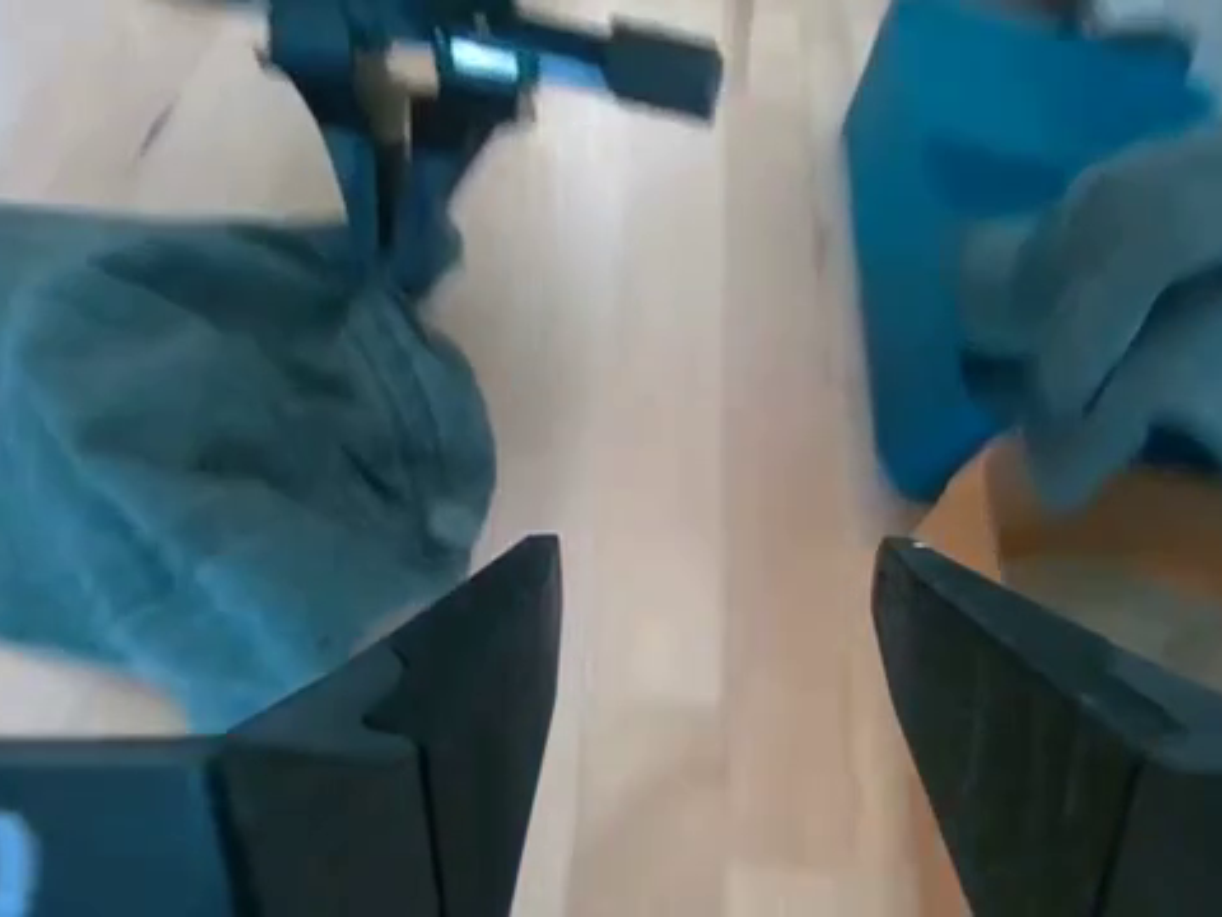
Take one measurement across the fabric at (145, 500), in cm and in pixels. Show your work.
Physical span ≈ 12.9 cm
Edges: (133, 674), (165, 224)
Apparent span = √((165 - 133)² + (674 - 224)²) = 451 px
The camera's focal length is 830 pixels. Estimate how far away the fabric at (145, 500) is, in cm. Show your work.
Distance = focal length · physical span / apparent span = 830 · 12.9 / 451 = 23.7 cm
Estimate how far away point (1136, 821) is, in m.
0.059
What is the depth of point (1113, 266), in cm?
23.4
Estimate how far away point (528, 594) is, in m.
0.088
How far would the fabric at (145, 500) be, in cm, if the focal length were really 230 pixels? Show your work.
Distance = focal length · physical span / apparent span = 230 · 12.9 / 451 = 6.6 cm
